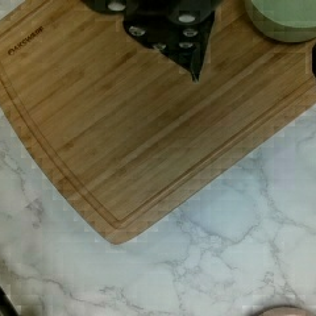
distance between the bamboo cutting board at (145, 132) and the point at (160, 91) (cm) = 5
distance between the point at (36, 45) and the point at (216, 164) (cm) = 25
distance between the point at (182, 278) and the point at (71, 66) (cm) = 27
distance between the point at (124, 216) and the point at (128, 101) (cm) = 13
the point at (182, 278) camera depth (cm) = 44
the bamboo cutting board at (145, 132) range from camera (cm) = 45
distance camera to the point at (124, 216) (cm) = 44
